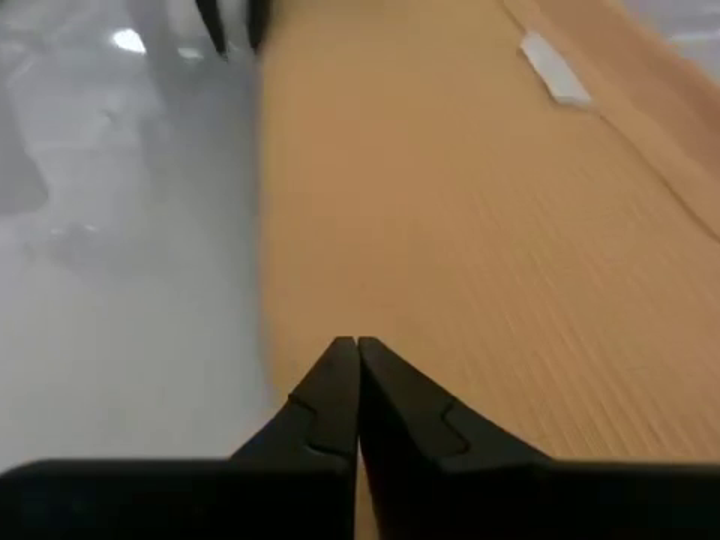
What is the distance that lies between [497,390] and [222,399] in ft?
0.26

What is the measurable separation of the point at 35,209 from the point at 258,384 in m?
0.14

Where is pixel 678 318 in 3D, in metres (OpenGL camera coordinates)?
(0.095, -0.015, -0.155)

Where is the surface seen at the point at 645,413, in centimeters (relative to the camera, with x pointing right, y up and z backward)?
(7.6, -3.8, -13.6)

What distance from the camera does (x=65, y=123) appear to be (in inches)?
9.63

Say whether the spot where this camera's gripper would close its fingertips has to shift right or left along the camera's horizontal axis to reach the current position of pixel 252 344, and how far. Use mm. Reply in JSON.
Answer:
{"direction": "left", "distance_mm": 35}

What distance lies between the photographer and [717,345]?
0.15 meters

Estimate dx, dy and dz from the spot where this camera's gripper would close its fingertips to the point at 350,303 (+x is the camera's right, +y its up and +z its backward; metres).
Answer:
(-0.004, 0.008, -0.048)

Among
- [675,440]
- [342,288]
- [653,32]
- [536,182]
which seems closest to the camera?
[675,440]

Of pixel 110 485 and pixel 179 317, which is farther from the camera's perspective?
pixel 179 317

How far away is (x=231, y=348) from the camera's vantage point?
0.15 metres

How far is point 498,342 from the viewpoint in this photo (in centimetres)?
15.1

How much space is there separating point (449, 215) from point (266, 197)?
70 mm

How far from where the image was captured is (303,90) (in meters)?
0.22

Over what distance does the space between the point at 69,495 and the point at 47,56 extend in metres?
0.36

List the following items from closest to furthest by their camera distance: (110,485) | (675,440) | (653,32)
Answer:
1. (110,485)
2. (675,440)
3. (653,32)

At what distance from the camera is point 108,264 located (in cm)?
17.8

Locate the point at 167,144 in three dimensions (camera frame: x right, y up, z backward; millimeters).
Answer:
(-93, 60, -226)

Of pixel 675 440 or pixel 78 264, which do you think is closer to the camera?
pixel 675 440

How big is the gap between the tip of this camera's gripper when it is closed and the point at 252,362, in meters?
0.05

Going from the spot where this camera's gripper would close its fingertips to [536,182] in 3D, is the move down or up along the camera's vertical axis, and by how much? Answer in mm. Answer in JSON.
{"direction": "up", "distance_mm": 53}

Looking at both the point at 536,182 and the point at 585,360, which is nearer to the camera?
the point at 585,360

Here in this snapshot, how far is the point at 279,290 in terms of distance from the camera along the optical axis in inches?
6.35

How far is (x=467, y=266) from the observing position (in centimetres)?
16.9

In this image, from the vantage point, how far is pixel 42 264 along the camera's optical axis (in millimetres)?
180

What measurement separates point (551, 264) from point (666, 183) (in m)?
0.06
